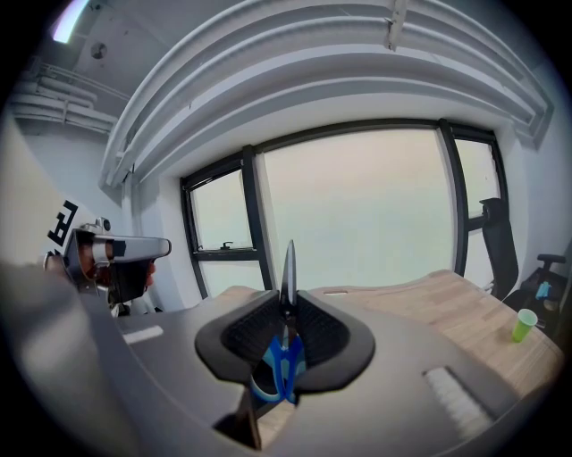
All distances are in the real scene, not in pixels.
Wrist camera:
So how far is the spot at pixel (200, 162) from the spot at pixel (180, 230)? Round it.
roughly 75cm
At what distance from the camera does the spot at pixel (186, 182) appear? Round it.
roughly 125cm
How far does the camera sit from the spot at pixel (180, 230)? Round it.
roughly 122cm
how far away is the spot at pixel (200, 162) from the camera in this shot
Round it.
roughly 104cm
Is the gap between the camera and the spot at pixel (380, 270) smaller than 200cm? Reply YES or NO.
YES
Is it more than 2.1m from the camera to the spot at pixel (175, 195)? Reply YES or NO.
NO
